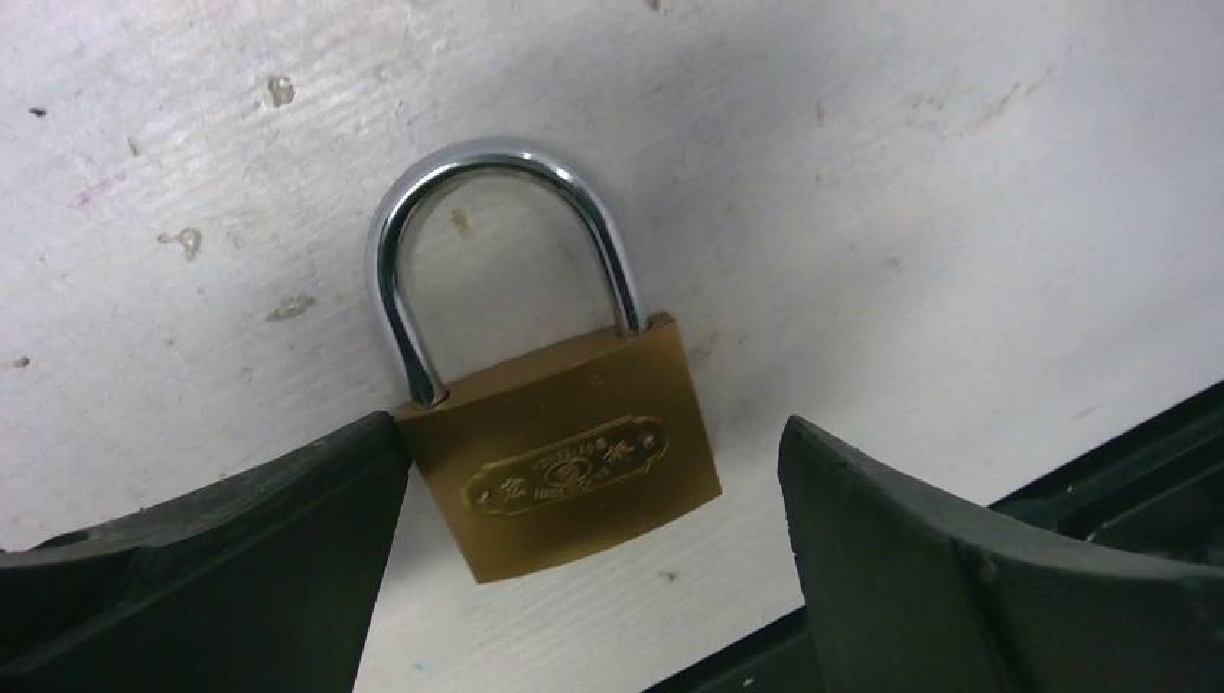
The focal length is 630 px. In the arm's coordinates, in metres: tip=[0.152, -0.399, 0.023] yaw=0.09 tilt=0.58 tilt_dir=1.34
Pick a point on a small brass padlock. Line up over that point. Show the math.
Small brass padlock: pixel (559, 446)
Going straight down, the gripper lands at: (587, 425)
Offset right in the picture ≈ -0.007 m
Offset up in the picture ≈ -0.002 m
Picture right, in the arm's axes = (cos(yaw), sin(yaw)) = (cos(0.09), sin(0.09)) = (0.996, 0.090)
Picture up, in the arm's axes = (-sin(yaw), cos(yaw)) = (-0.090, 0.996)
Move = offset right × picture right + offset up × picture up = -0.007 × (0.996, 0.090) + (-0.002) × (-0.090, 0.996) = (-0.007, -0.003) m
Goal = tip + move = (0.152, -0.399) + (-0.007, -0.003) = (0.145, -0.402) m
Distance to move = √((-0.007)² + (-0.003)²) = 0.008 m
Lined up before moving (within 0.02 m)? 0.008 < 0.02, so yes
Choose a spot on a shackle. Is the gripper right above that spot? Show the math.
Shackle: pixel (503, 155)
Going straight down, the gripper lands at: (587, 425)
Offset right in the picture ≈ -0.017 m
Offset up in the picture ≈ 0.061 m
Picture right, in the arm's axes = (cos(yaw), sin(yaw)) = (cos(0.09), sin(0.09)) = (0.996, 0.090)
Picture up, in the arm's axes = (-sin(yaw), cos(yaw)) = (-0.090, 0.996)
Move = offset right × picture right + offset up × picture up = -0.017 × (0.996, 0.090) + 0.061 × (-0.090, 0.996) = (-0.022, 0.059) m
Goal = tip + move = (0.152, -0.399) + (-0.022, 0.059) = (0.130, -0.340) m
Distance to move = √((-0.022)² + 0.059²) = 0.063 m
Lined up (within 0.02 m)? 0.063 ≥ 0.02, so no
